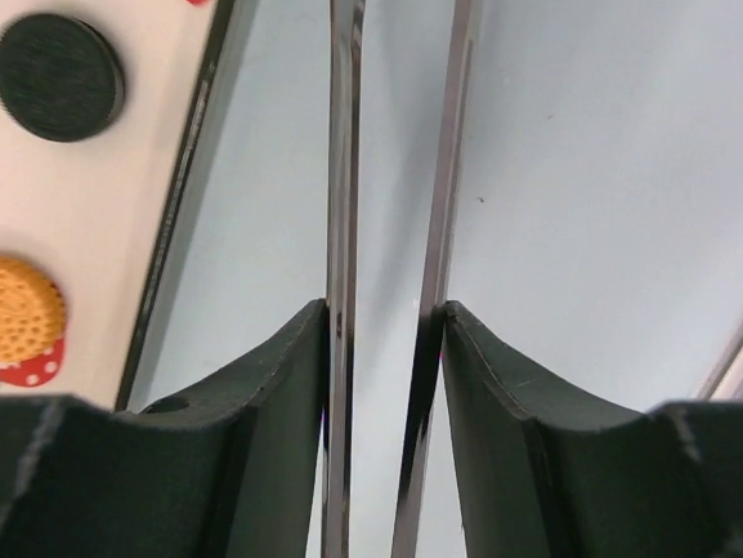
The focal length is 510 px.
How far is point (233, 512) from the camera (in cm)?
6.2
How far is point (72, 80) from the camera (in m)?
0.189
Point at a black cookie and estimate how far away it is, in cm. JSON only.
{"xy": [57, 71], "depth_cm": 18.8}
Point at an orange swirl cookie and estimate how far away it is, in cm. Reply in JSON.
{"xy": [17, 306], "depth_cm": 21.3}
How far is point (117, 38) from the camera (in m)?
0.190
